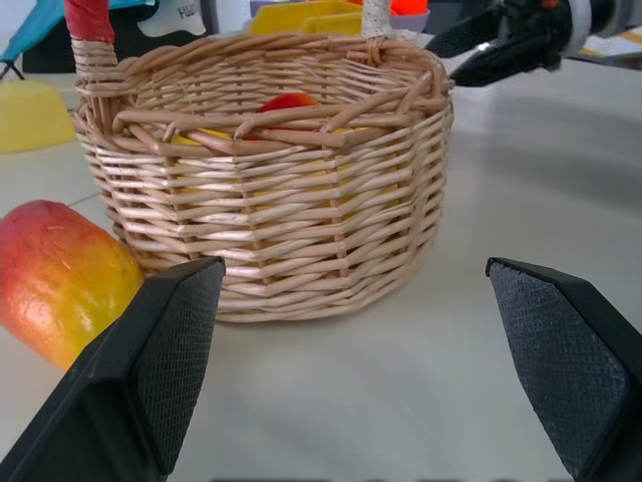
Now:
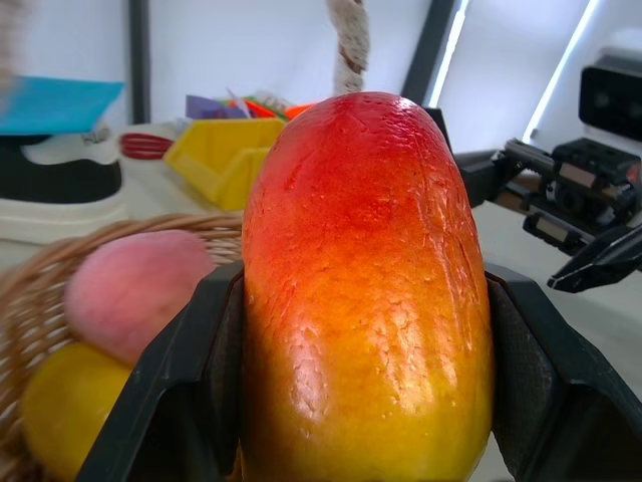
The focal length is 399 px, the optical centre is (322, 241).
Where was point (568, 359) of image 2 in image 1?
on the gripper
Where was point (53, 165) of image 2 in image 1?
[160, 36]
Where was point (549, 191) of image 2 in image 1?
out of view
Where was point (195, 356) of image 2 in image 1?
on the gripper
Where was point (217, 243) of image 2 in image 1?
[295, 53]
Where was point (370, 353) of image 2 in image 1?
out of view
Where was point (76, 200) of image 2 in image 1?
hidden
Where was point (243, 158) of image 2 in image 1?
[308, 24]
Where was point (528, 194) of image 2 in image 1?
out of view
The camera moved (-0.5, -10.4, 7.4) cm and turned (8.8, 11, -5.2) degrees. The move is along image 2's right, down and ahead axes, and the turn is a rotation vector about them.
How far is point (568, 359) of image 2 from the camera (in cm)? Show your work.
Same point in image 1: it moves with the camera, so can't triangulate
Depth by eye ≈ 6.1 cm
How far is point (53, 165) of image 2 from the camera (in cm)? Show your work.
Same point in image 1: (160, 36)
Lens distortion: small
Corrected for the turn = (160, 36) rotated by (-8.8, -11, 5.2) degrees = (96, 76)
Disparity in y = 76 - 165 = -89 px
Pixels from centre = 76 - 241 = -165 px
Depth = (focal length · move down - pixels from centre · move ahead) / disparity = (399 · (-10.4) - (-165) · 7.4) / (-89) = (-4149.6 - (-1221)) / (-89) = -2928.6 / (-89) = 32.9 cm
